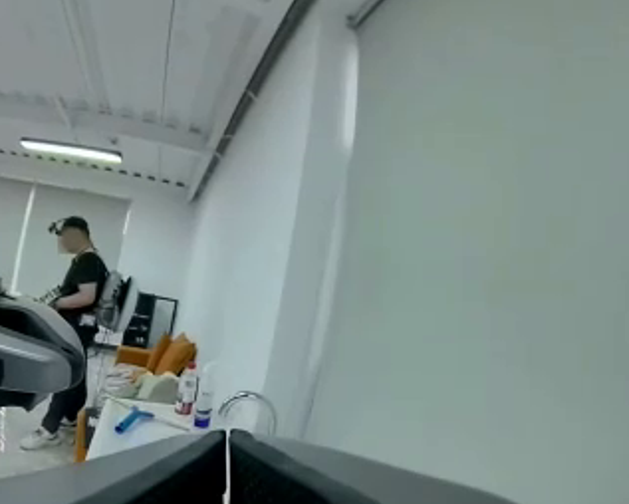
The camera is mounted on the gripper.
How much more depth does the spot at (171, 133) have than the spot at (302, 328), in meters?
Approx. 1.332 m.
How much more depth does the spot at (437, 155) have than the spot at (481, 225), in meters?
Approx. 0.138 m.
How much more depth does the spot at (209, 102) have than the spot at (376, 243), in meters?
Approx. 1.120 m.
